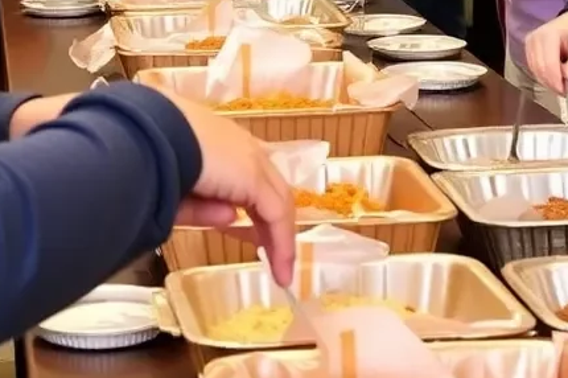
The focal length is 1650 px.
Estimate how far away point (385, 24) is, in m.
3.055
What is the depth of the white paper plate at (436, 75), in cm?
264.5
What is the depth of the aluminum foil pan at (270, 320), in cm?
158.8
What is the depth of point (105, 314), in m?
1.648
